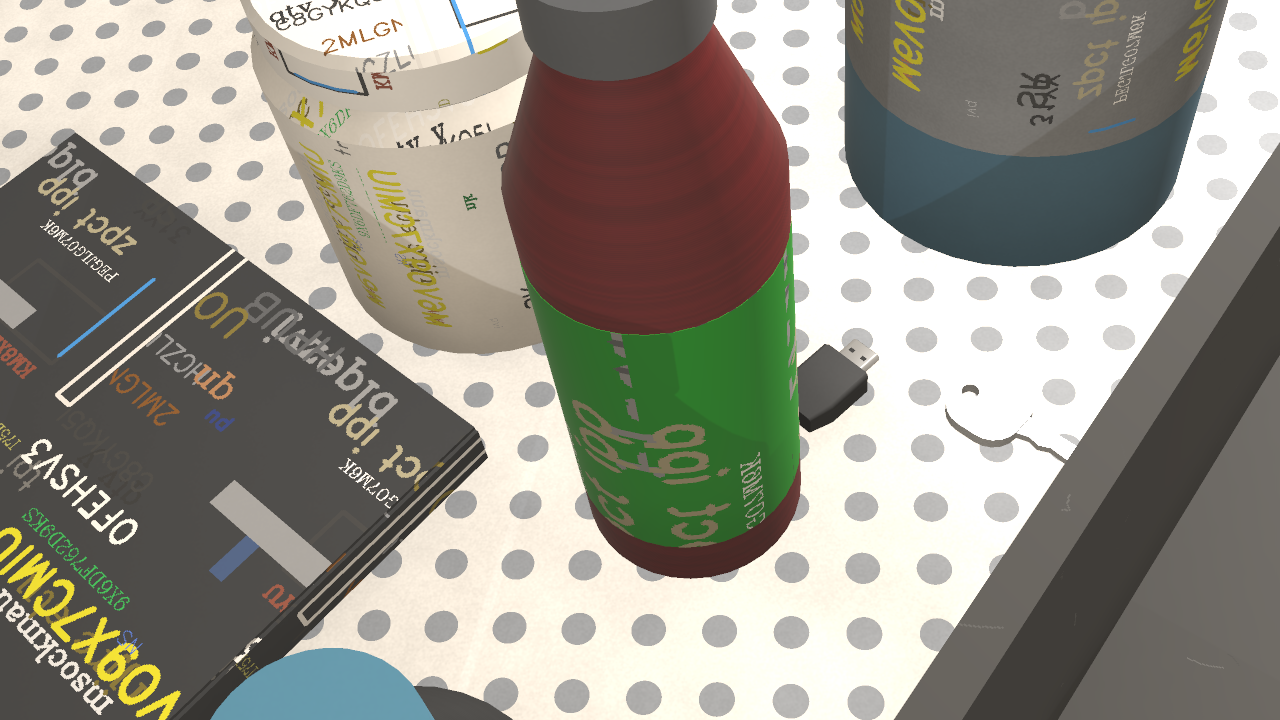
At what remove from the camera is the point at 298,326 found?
35.4 centimetres

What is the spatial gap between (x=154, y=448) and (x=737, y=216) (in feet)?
0.579

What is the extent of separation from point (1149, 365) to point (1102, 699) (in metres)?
0.118

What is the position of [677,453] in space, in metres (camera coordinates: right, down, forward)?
(0.007, 0.018, 0.273)

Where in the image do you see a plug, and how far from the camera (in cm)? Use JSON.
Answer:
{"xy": [832, 382], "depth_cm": 33.3}

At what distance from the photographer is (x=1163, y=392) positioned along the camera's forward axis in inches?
7.54

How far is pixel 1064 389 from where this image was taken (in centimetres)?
33.4

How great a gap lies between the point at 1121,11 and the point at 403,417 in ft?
0.597

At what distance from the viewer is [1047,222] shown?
342mm

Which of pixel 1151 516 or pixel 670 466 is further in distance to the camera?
pixel 670 466

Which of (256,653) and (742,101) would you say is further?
(256,653)

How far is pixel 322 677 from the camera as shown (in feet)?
0.579

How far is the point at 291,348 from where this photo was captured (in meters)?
0.351

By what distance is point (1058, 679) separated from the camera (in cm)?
24.7

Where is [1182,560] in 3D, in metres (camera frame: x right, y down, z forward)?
(0.116, 0.043, 0.302)

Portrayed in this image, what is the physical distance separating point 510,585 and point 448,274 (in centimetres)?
7.2

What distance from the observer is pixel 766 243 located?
0.780ft

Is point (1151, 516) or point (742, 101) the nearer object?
point (742, 101)
